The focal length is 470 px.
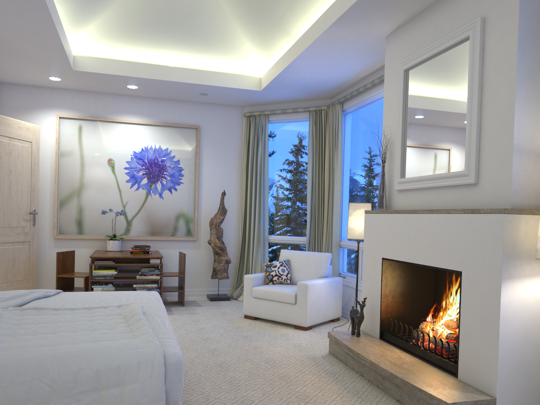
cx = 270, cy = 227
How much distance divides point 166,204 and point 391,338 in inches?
138

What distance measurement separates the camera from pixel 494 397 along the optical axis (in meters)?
2.37

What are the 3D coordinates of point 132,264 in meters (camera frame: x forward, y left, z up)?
(4.92, 1.45, -0.39)

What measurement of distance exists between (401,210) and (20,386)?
2.49m

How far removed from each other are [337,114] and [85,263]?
11.4 feet

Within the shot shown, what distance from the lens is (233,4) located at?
4.49 m

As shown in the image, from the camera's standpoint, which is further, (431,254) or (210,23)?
(210,23)

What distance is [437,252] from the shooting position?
9.33 ft

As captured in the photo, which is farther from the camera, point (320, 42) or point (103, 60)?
point (103, 60)

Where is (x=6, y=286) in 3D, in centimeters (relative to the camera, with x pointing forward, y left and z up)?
(492, 278, -62)

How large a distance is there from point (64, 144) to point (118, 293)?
10.3ft

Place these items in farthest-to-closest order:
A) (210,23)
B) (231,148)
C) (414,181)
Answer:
(231,148)
(210,23)
(414,181)

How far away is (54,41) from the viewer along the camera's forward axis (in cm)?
399

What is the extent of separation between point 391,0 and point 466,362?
2.31 metres

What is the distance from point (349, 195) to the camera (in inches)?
207

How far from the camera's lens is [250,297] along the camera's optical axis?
188 inches

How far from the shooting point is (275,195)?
6025 mm

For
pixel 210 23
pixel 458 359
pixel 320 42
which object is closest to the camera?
pixel 458 359

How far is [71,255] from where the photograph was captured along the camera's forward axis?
533 centimetres

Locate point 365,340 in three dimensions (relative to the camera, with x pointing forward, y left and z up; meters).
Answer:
(3.41, -0.70, -0.83)

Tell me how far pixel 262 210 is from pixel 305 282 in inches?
69.3

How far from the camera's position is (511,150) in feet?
7.99

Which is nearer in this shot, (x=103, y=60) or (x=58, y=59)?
(x=58, y=59)
